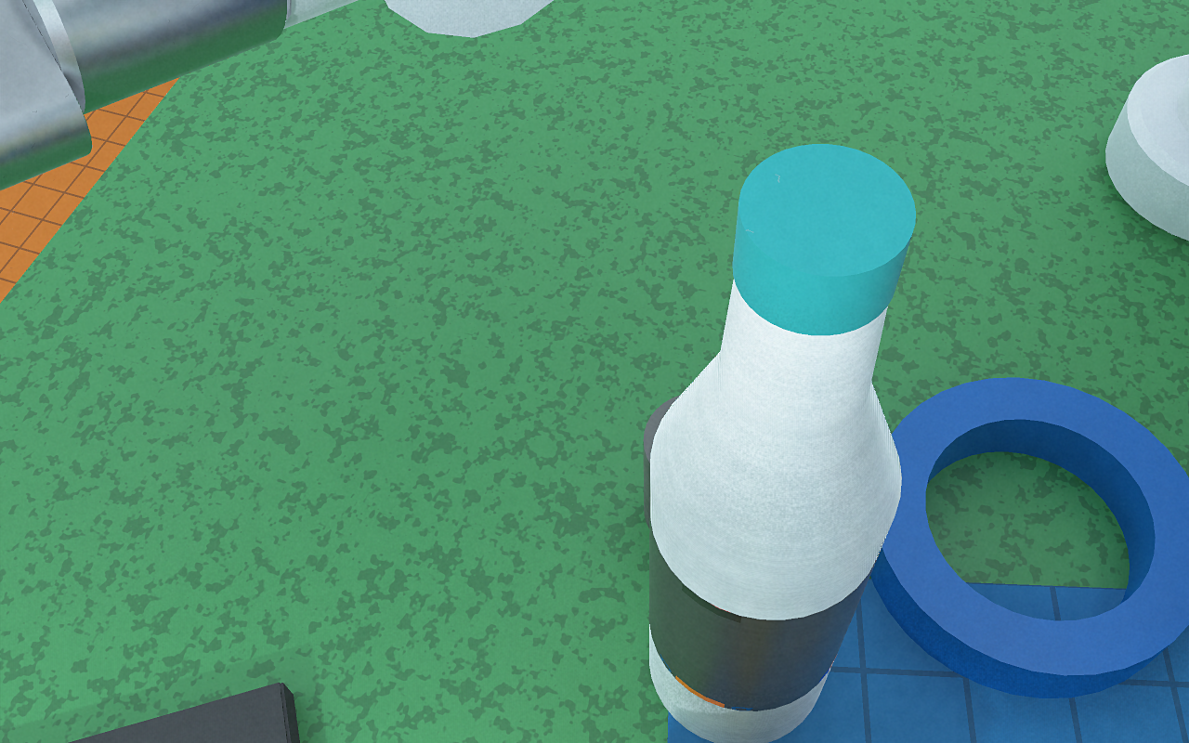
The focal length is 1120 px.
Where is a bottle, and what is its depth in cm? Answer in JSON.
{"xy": [779, 452], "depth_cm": 23.1}
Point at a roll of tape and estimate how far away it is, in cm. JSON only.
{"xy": [1101, 463], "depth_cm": 40.3}
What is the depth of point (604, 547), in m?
0.41
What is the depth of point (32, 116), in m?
0.26
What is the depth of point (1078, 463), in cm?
41.3
